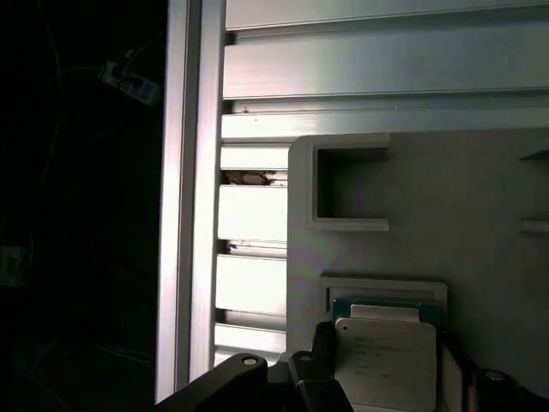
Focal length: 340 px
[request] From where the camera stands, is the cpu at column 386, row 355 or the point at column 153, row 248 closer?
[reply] The cpu at column 386, row 355
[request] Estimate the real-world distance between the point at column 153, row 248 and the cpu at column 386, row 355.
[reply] 992 mm
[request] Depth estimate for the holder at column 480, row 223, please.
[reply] 157 mm
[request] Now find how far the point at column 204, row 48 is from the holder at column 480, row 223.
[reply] 173 mm
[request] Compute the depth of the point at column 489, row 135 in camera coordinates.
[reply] 157 mm
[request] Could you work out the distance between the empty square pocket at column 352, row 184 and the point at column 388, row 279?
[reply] 49 mm
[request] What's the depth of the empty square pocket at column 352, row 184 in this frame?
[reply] 171 mm
